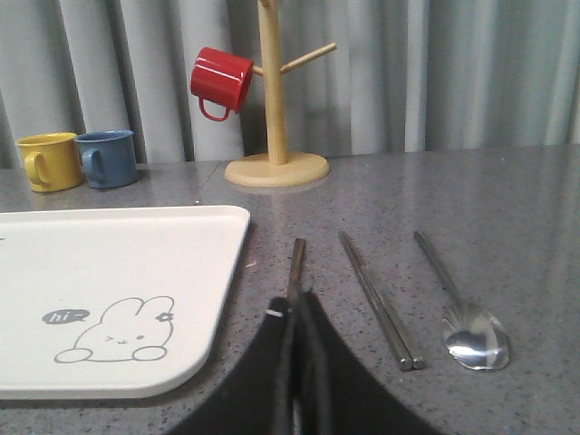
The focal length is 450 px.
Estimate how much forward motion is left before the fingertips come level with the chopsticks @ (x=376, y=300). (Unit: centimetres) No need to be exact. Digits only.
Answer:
17
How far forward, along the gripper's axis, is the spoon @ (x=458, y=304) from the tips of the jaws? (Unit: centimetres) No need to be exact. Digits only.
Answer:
17
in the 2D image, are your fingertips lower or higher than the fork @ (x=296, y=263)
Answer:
lower
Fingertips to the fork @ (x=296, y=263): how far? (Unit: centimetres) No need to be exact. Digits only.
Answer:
25
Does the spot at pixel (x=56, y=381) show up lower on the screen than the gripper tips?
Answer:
yes
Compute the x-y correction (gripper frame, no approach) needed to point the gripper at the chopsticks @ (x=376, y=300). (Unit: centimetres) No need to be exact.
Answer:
right by 6 / down by 10
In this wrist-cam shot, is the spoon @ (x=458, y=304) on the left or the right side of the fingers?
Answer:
right
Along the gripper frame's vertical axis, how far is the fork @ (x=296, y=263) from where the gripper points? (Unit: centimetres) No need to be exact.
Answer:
down by 10
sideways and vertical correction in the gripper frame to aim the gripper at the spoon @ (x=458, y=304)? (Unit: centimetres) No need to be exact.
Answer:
right by 11 / down by 10
